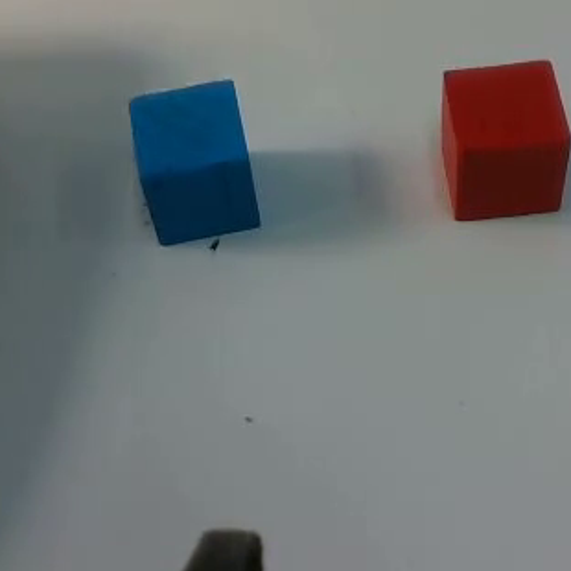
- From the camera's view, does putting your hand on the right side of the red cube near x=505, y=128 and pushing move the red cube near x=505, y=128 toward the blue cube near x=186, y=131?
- Yes.
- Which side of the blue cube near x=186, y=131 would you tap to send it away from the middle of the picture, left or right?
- Right.
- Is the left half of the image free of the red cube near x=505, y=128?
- Yes.
